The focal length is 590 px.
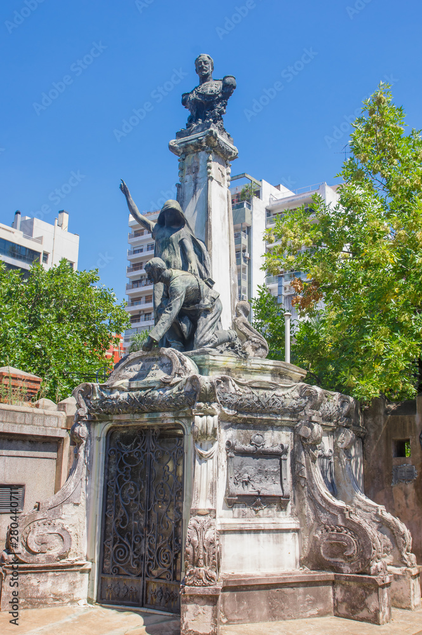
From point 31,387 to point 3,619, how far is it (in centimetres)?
551

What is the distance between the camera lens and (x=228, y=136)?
10.7 m

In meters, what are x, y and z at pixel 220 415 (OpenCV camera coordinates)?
(0.13, 1.29, 7.73)

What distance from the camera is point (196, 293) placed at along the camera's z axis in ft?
30.3

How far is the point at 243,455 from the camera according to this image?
7.86m

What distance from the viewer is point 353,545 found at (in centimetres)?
762

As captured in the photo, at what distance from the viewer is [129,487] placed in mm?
8273

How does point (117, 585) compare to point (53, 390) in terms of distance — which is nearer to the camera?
point (117, 585)

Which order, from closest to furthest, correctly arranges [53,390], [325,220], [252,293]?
[325,220] < [53,390] < [252,293]

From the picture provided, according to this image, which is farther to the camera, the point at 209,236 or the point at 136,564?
the point at 209,236

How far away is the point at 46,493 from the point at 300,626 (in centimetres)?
512

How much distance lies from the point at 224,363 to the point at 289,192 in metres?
50.7

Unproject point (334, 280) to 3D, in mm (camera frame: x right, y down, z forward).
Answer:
(3202, -949, 15258)

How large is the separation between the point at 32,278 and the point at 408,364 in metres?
19.7

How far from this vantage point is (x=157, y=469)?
8.23m

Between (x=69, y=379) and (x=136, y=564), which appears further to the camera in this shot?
(x=69, y=379)

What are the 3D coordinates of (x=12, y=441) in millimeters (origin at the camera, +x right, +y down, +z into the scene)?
(-3306, 2054, 9766)

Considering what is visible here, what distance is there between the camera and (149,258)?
2462 inches

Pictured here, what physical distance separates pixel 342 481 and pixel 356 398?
2027mm

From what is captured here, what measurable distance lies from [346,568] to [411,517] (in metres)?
2.66

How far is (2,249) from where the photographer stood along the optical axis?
170 ft

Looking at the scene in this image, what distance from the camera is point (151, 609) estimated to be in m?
7.61

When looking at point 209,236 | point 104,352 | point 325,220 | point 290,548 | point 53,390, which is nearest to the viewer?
point 290,548
